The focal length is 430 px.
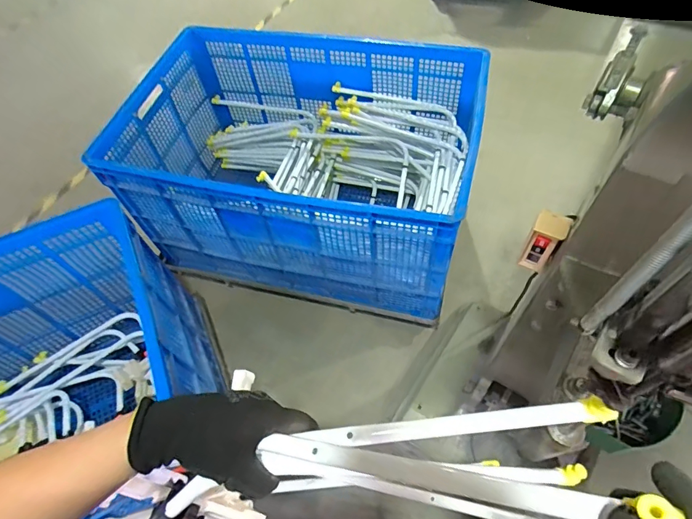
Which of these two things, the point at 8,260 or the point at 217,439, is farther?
the point at 8,260

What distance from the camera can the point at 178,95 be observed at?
1.483m

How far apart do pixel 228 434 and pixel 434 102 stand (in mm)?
1364

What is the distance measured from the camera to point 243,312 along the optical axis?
1.616 m

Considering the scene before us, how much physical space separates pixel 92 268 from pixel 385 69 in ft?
3.629

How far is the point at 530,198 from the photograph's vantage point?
1.792 m

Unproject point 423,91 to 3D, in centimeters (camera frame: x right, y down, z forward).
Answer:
(26.3, -57.4, 146.0)

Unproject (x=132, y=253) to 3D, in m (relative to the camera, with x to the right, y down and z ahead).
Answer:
(-0.492, -0.015, 0.987)

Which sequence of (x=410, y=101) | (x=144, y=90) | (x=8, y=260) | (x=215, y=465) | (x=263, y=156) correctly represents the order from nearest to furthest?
(x=215, y=465), (x=8, y=260), (x=144, y=90), (x=410, y=101), (x=263, y=156)

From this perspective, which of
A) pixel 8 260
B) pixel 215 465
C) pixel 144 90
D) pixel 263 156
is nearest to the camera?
pixel 215 465

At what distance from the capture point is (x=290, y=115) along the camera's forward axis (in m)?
1.704

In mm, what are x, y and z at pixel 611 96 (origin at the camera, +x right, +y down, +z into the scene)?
(364, -223, 587)

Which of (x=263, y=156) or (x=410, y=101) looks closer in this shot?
(x=410, y=101)

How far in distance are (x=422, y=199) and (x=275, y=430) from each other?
1150mm

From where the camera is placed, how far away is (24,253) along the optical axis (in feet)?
3.475

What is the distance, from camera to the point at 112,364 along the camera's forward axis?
1354 millimetres

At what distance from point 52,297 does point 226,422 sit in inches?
44.38

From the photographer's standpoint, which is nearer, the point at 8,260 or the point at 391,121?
the point at 8,260

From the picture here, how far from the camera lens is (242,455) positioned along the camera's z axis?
1.123 feet

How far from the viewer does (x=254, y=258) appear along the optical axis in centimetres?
141.2

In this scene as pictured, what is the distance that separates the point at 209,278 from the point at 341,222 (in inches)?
29.09

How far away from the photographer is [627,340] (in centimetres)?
27.3

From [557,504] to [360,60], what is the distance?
1425 mm
